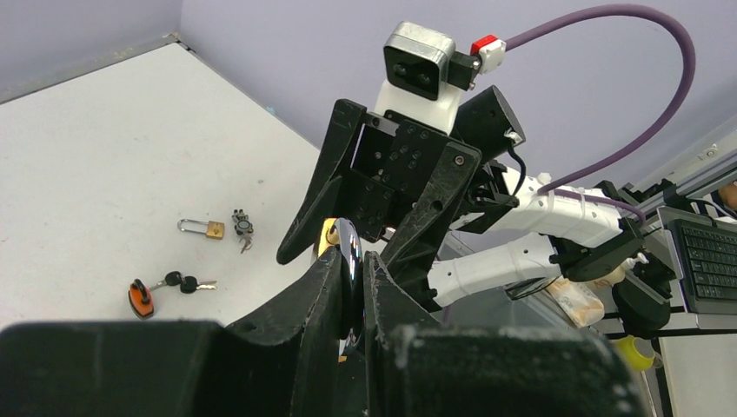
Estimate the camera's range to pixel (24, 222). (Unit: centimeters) 53.2 centimeters
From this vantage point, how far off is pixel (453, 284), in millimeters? 588 millimeters
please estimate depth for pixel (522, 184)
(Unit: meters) 0.412 meters
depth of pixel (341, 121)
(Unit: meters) 0.264 meters
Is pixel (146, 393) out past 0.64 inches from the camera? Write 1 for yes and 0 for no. 1
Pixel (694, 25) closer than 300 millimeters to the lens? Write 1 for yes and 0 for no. 0
